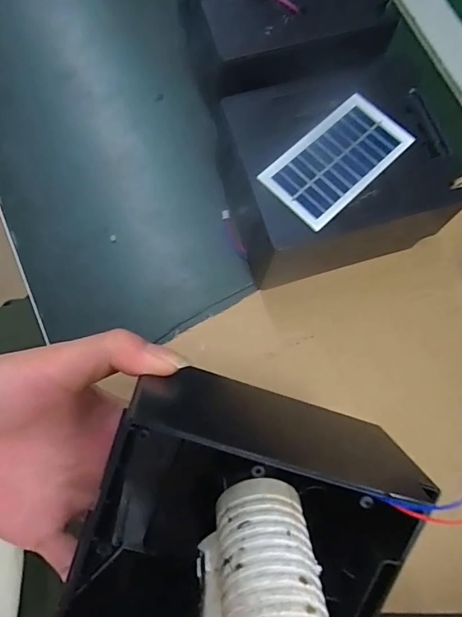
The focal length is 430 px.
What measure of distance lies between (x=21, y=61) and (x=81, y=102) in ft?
0.213

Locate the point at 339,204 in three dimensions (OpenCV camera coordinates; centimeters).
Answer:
(6.6, -6.4, 26.4)

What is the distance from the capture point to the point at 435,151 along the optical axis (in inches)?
11.09

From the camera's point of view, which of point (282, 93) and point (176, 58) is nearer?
point (282, 93)

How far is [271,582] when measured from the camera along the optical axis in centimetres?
16.2

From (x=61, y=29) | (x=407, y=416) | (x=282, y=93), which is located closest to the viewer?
(x=282, y=93)

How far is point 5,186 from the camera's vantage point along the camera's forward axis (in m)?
0.335

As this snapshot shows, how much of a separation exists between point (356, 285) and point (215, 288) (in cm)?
11.0

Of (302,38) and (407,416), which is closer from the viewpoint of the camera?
(302,38)

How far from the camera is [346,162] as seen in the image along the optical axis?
27.2 centimetres

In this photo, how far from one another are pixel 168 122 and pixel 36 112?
0.111m

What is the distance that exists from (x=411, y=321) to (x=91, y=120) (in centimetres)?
30.5

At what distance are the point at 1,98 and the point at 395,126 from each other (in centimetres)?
31.3

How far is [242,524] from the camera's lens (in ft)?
0.597

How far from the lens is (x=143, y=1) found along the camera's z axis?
372mm

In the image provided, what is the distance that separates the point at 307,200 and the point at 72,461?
19.9 centimetres

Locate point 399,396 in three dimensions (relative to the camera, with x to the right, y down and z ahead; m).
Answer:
(0.126, 0.065, 0.331)

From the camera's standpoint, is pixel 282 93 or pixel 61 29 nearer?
pixel 282 93

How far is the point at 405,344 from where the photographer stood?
335 millimetres

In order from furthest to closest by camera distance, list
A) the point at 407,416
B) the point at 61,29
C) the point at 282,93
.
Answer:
the point at 61,29
the point at 407,416
the point at 282,93

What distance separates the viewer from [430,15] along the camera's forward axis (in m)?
0.393

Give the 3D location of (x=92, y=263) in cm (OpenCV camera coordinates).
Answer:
(-10.6, -3.5, 32.8)

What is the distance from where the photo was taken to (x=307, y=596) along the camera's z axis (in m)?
0.160
